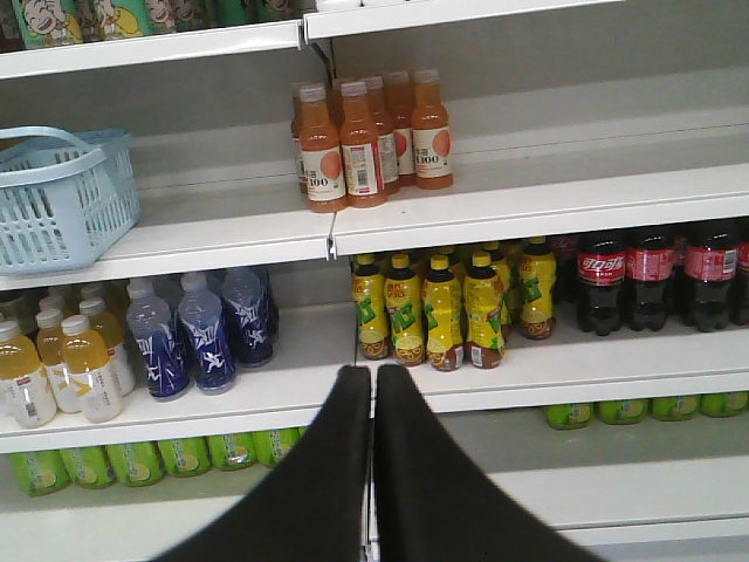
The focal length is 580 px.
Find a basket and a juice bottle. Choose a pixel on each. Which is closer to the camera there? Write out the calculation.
Basket: at (68, 193), depth ≈ 79.6 cm
Juice bottle: at (430, 120), depth ≈ 97.2 cm
Comparison: 79.6 < 97.2
Answer: basket
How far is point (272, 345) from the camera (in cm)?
113.4
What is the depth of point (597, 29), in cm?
105.8
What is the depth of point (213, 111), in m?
1.131
